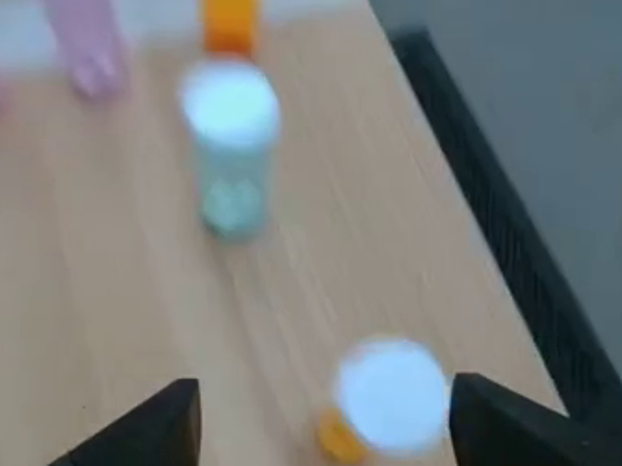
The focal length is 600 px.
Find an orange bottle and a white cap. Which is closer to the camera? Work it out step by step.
Orange bottle: at (223, 12), depth: about 22.7 cm
White cap: at (394, 383), depth: about 14.1 cm
Comparison: 14.1 < 22.7
Closer to the camera: white cap
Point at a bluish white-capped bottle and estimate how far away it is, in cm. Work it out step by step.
Position in the image: (229, 95)
Edge pixels: (196, 155), (278, 139)
Size in pixels = sqrt((278 - 196)^2 + (155 - 139)^2) = 84 px
Physical size: about 2.4 cm
Depth = focal length * physical size / size in pixels = 600 * 2.4 / 84 = 17.1 cm
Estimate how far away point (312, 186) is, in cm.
22.9
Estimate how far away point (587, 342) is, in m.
0.637
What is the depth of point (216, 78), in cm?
16.9
